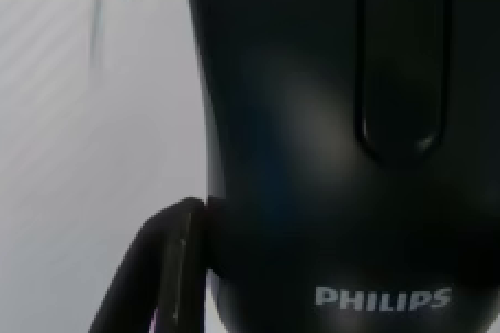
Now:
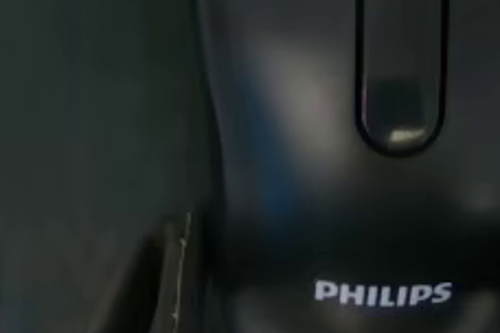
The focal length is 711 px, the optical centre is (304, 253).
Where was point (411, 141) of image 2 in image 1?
moved
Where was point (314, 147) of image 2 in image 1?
moved
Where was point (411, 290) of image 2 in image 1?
moved
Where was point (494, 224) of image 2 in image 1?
on the gripper
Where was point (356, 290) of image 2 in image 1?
moved
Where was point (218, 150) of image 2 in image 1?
on the gripper
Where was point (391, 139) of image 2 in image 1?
moved
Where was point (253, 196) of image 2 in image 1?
on the gripper
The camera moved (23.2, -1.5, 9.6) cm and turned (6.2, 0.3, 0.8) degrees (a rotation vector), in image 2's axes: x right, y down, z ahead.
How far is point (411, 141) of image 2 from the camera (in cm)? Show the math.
Match in image 1: it moved, so can't triangulate
Depth by eye ~ 9.6 cm
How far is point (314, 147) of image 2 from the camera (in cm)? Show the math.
Match in image 1: it moved, so can't triangulate
Depth by eye ~ 9.7 cm
